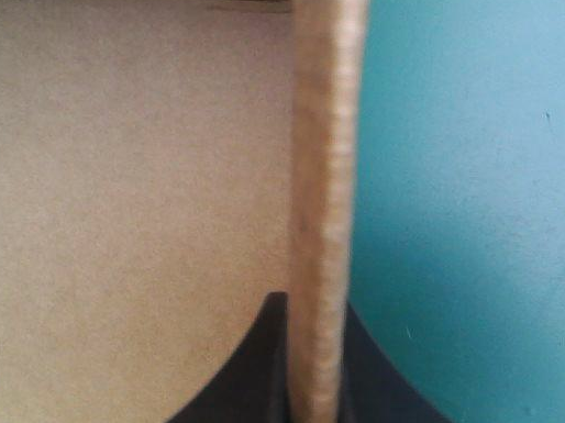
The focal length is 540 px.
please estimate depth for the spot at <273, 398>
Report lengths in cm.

7.9 centimetres.

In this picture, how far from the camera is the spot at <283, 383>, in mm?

84 millimetres.

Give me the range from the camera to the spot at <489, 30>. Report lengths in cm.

34.7 centimetres.

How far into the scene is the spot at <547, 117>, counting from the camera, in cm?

32.5 centimetres.

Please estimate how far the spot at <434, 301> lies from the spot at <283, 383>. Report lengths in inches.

10.7 inches.

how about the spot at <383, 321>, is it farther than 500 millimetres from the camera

No.

